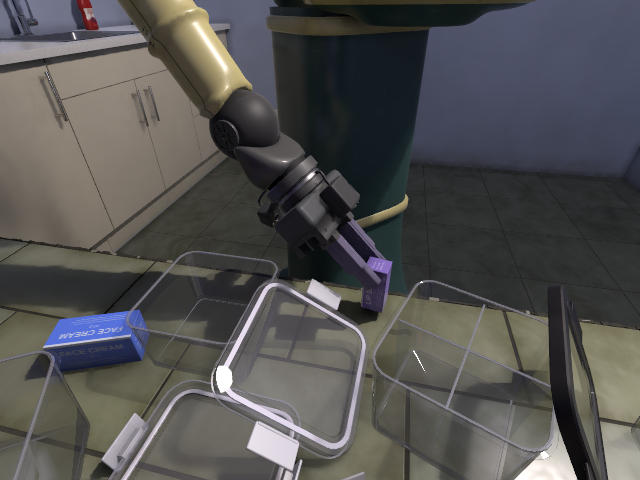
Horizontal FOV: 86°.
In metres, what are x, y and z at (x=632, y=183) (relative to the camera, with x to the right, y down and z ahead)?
(2.077, -0.376, 2.292)

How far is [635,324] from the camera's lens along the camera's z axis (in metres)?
1.329

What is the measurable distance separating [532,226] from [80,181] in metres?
2.223

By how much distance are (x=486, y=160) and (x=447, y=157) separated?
0.901 ft

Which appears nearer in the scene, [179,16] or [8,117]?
[179,16]

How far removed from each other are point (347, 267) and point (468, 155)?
247.5 centimetres

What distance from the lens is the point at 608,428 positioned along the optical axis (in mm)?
327

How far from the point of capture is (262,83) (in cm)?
256.6

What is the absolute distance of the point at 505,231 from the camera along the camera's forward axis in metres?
1.867

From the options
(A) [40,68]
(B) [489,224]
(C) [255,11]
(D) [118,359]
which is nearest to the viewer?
(D) [118,359]

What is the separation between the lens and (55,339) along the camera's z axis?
366 millimetres

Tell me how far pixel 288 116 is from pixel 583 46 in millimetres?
2322

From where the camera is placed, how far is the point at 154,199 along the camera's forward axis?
1.986 metres

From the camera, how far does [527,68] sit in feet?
7.100

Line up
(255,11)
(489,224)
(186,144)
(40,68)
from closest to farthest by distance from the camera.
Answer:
(40,68)
(489,224)
(186,144)
(255,11)

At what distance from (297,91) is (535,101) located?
7.516ft

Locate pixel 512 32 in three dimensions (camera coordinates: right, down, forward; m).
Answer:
(1.161, -1.252, 2.080)

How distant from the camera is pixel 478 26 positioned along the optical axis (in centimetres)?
209.9

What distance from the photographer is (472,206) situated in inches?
82.47

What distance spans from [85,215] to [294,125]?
4.132 ft

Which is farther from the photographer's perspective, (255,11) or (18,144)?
(255,11)

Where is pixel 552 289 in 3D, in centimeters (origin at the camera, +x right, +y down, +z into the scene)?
(20.5, 4.4, 30.4)
